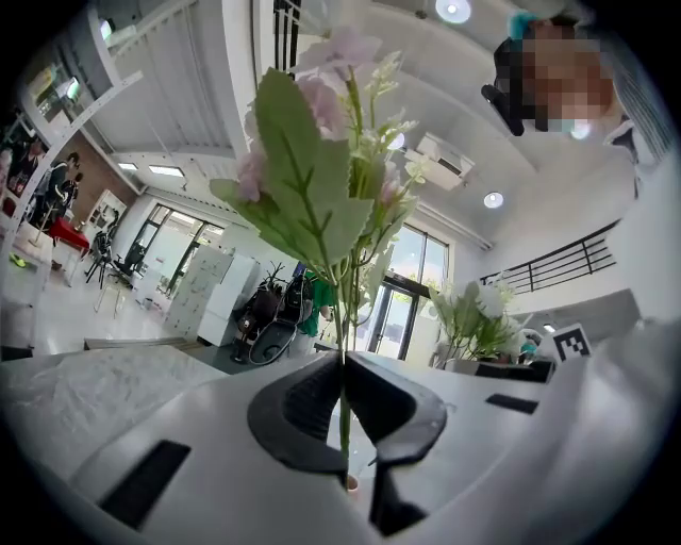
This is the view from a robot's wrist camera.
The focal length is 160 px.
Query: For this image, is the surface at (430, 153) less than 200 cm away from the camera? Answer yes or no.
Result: no
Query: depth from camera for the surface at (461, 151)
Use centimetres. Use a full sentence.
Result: Measured from the camera, the surface at (461, 151) is 273.9 cm away.
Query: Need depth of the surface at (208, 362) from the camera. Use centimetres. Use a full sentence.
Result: The z-distance from the camera to the surface at (208, 362) is 165.9 cm.
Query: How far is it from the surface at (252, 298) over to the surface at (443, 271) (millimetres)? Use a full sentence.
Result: Measured point to point, the surface at (252, 298) and the surface at (443, 271) are 4621 mm apart.
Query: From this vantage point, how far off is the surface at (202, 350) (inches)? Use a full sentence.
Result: The depth of the surface at (202, 350) is 73.5 in.
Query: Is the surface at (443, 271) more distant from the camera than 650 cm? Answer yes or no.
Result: no
